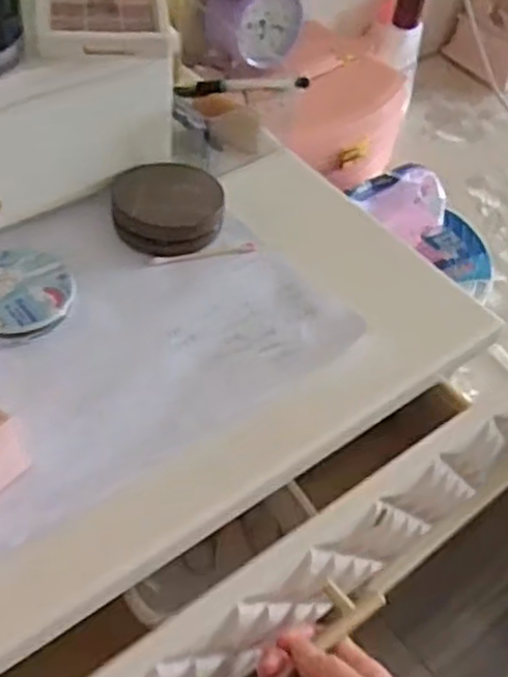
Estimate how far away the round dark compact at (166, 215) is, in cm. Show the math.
Edge pixels: (110, 209), (224, 209)
Physical span ≈ 7.7 cm
Span in the image = 224 - 110 = 114 px
Focal length ≈ 810 px
Distance = focal length · physical span / span in the image = 810 · 7.7 / 114 = 54.7 cm
